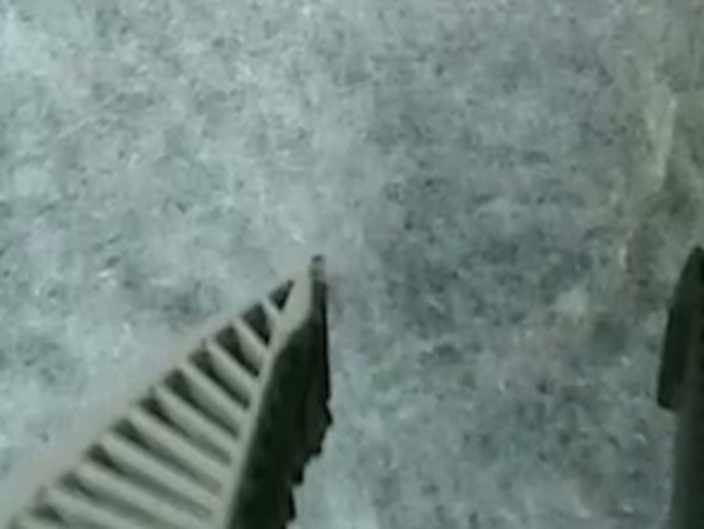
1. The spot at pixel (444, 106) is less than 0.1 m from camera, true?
No.
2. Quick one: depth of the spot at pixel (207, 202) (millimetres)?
165 mm.
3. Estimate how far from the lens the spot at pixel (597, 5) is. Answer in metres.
0.154 m.
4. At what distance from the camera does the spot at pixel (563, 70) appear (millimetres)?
155 mm.
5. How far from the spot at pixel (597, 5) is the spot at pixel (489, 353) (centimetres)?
5.3 cm.
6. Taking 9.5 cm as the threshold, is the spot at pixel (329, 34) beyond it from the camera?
Yes.
